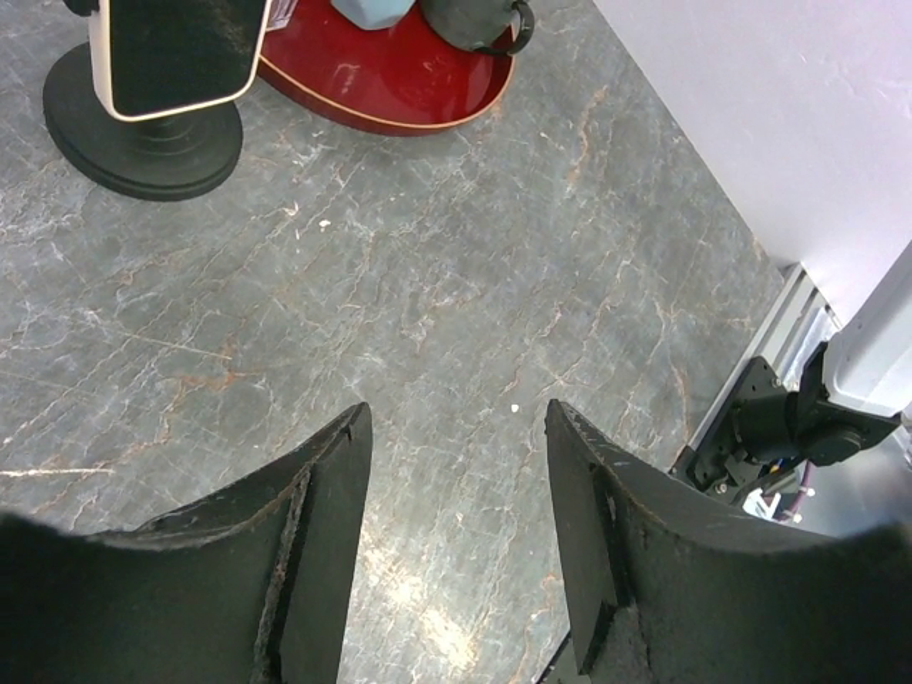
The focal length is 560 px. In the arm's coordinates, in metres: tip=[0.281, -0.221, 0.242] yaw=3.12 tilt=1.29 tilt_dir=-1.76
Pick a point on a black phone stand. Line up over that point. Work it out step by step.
Black phone stand: at (175, 157)
Spot straight below the gripper: (281, 495)
Gap right in the image: about -0.092 m
Gap up in the image: about 0.200 m
Image right, in the arm's axes = (cos(yaw), sin(yaw)) = (cos(3.12), sin(3.12)) = (-1.000, 0.022)
Image up, in the arm's axes = (-sin(yaw), cos(yaw)) = (-0.022, -1.000)
Move = gap right * image right + gap up * image up = -0.092 * (-1.000, 0.022) + 0.200 * (-0.022, -1.000) = (0.088, -0.202) m
New position = tip + move = (0.281, -0.221) + (0.088, -0.202) = (0.369, -0.423) m
Length of the move = sqrt(0.088^2 + (-0.202)^2) = 0.220 m
Lined up before moving (within 0.02 m)? 0.220 >= 0.02, so no
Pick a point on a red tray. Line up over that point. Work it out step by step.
Red tray: at (394, 81)
Spot straight below the gripper: (281, 495)
Gap right in the image: about 0.055 m
Gap up in the image: about 0.344 m
Image right, in the arm's axes = (cos(yaw), sin(yaw)) = (cos(3.12), sin(3.12)) = (-1.000, 0.022)
Image up, in the arm's axes = (-sin(yaw), cos(yaw)) = (-0.022, -1.000)
Move = gap right * image right + gap up * image up = 0.055 * (-1.000, 0.022) + 0.344 * (-0.022, -1.000) = (-0.063, -0.343) m
New position = tip + move = (0.281, -0.221) + (-0.063, -0.343) = (0.218, -0.564) m
Length of the move = sqrt((-0.063)^2 + (-0.343)^2) = 0.349 m
Lined up before moving (within 0.02 m)? 0.349 >= 0.02, so no
